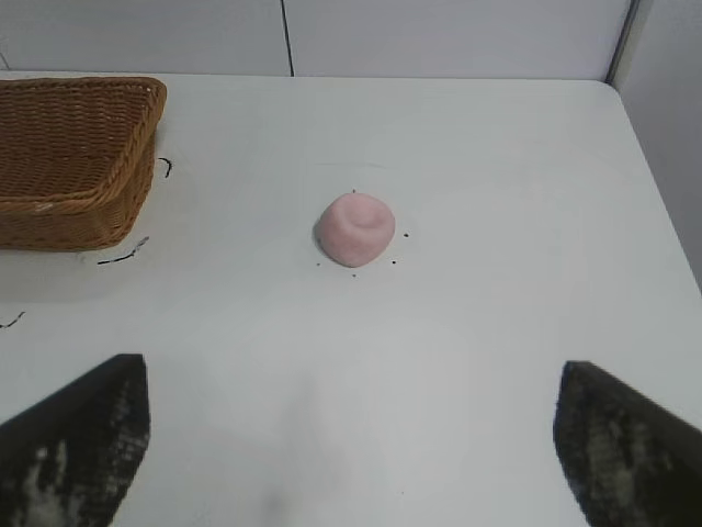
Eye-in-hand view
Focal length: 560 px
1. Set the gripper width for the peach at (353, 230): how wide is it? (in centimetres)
6.9 centimetres
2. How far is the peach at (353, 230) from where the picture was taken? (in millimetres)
469 millimetres
